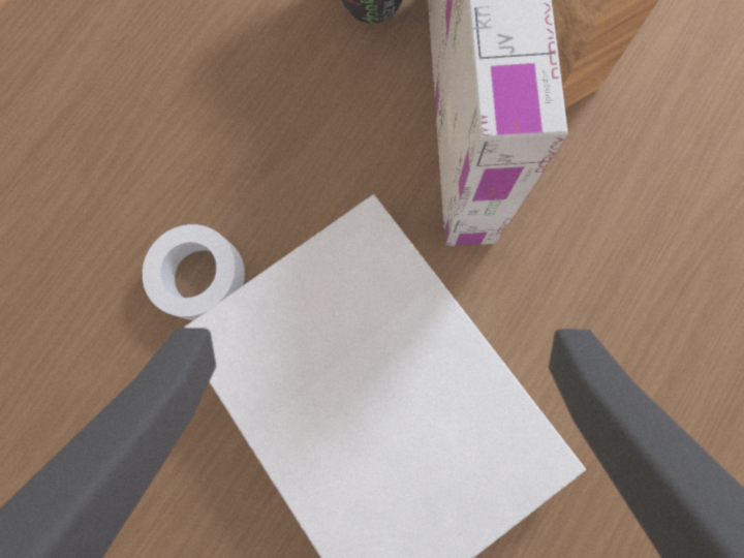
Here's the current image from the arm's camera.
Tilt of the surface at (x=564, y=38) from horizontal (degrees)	90
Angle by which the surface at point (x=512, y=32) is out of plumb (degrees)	90
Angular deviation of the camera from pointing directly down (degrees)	12
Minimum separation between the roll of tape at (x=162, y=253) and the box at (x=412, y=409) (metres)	0.004
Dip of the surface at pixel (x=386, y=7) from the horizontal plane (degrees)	75
